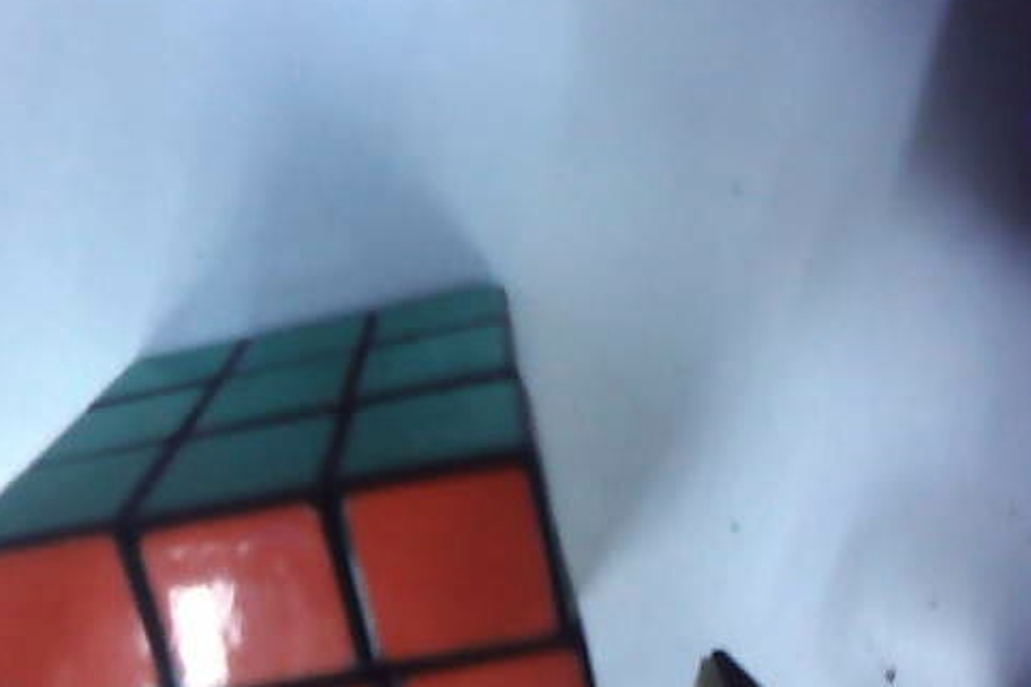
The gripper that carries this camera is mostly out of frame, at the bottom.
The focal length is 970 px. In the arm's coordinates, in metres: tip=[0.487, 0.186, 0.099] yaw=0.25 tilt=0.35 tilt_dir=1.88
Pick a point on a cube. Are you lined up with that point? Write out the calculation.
Cube: pixel (270, 583)
Where the gripper would land: (323, 668)
Offset right in the image ~ -0.005 m
Offset up in the image ~ 0.010 m
Image right, in the arm's axes = (cos(yaw), sin(yaw)) = (cos(0.25), sin(0.25)) = (0.969, 0.247)
Image up, in the arm's axes = (-sin(yaw), cos(yaw)) = (-0.247, 0.969)
Move = offset right * image right + offset up * image up = -0.005 * (0.969, 0.247) + 0.010 * (-0.247, 0.969) = (-0.007, 0.008) m
New position = tip + move = (0.487, 0.186) + (-0.007, 0.008) = (0.480, 0.194) m
Length of the move = sqrt((-0.007)**2 + 0.008**2) = 0.011 m
Lined up (within 0.02 m)? 0.011 < 0.02, so yes
